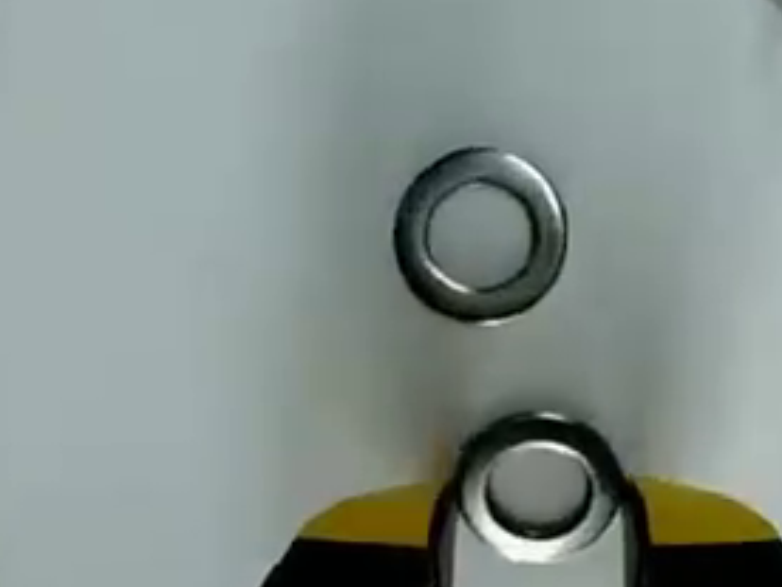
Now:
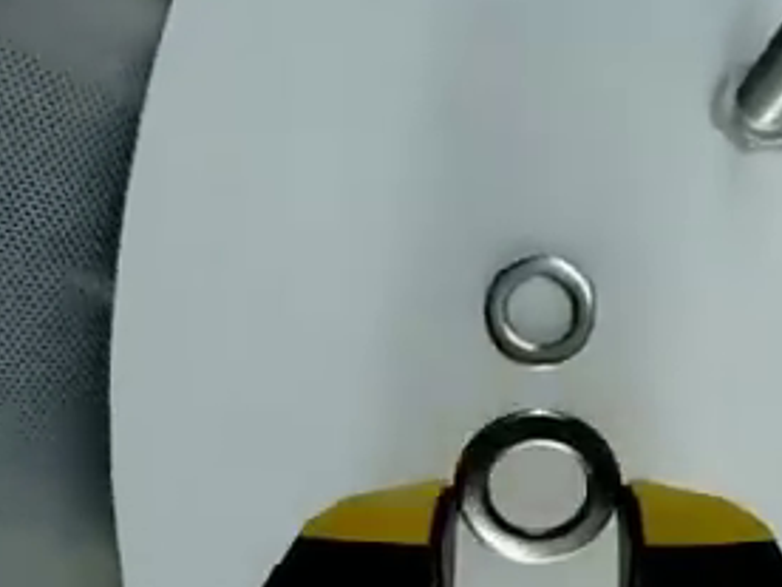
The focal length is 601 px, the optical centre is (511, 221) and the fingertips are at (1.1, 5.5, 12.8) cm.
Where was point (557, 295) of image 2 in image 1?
[510, 216]
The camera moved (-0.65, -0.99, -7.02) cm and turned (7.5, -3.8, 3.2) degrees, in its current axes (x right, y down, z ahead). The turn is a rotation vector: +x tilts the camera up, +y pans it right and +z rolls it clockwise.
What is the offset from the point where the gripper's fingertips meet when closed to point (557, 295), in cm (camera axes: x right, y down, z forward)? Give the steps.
Same point in image 1: (510, 216)
Lens distortion: small
Without the rotation = (510, 216) rotated by (-7.5, 3.8, -3.2) degrees = (552, 294)
Disparity in x = 552 - 557 = -5 px, too small to triangulate
Depth by eye ≈ 19.7 cm
Right of the camera = (x - centre x) · depth / focal length = (557 - 511) · 19.7 / 601 = 1.5 cm
Down from the camera = (y - centre y) · depth / focal length = (295 - 221) · 19.7 / 601 = 2.4 cm
From the fingertips = (right, down, depth) - fingertips = (1.5, 2.4, 19.7) - (1.1, 5.5, 12.8) = (0.4, -3.1, 6.9) cm
Is that point where the fingertips would close? no
